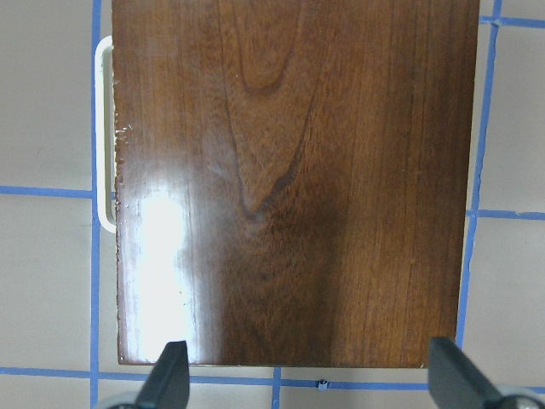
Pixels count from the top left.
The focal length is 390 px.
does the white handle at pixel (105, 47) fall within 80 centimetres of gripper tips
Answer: Yes
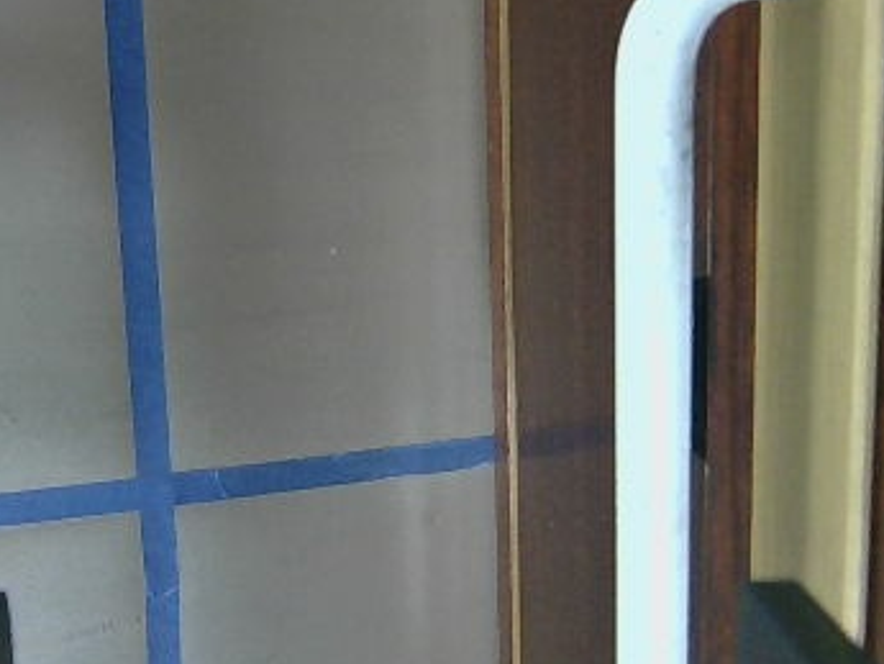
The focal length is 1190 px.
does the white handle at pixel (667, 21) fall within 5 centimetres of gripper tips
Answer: No
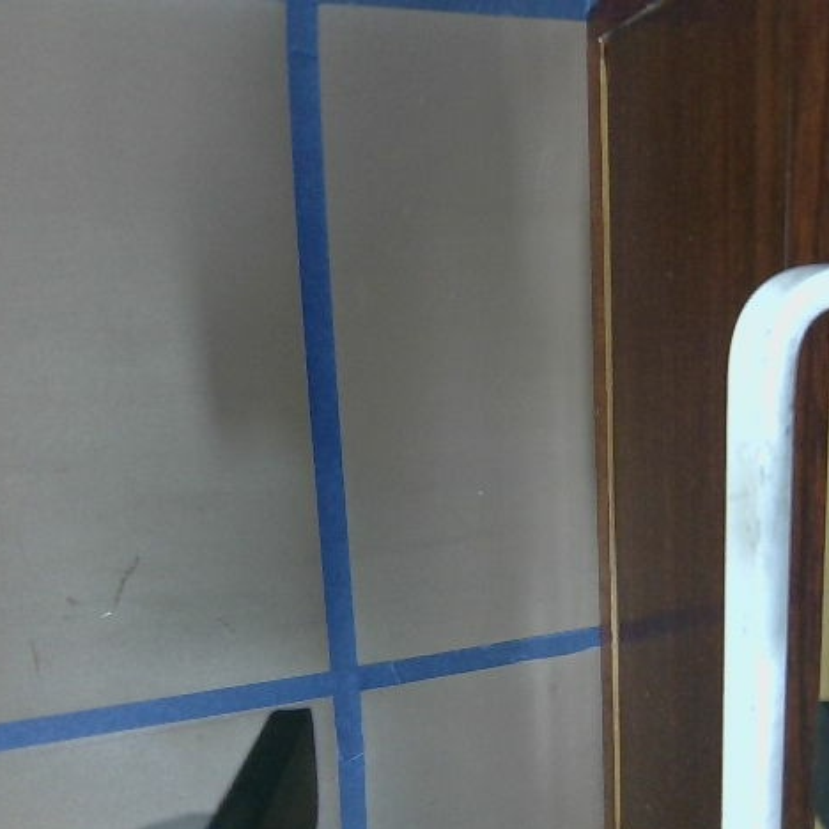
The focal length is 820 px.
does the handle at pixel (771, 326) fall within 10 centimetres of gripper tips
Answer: Yes
